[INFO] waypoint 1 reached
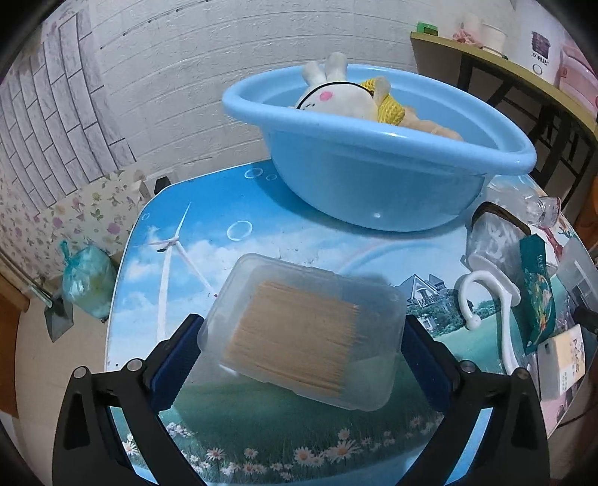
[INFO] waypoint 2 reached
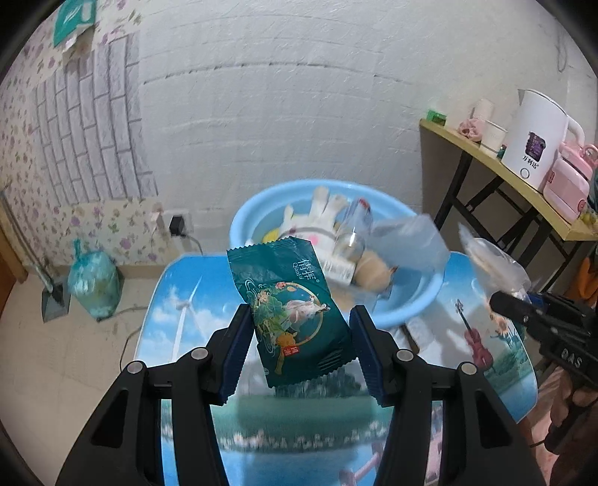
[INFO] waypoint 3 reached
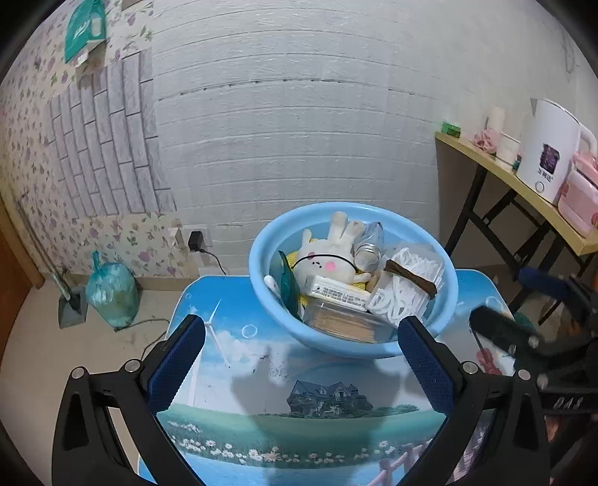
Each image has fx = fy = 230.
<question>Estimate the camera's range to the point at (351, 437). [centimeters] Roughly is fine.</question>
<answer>approximately 18 centimetres</answer>
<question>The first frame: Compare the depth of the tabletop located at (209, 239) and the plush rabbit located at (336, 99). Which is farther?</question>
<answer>the tabletop</answer>
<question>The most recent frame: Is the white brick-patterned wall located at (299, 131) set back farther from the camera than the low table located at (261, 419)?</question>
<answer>yes</answer>
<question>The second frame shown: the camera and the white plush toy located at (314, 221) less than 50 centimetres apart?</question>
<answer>yes</answer>
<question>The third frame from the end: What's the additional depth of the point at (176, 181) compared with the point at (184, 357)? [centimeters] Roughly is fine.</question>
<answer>approximately 57 centimetres</answer>
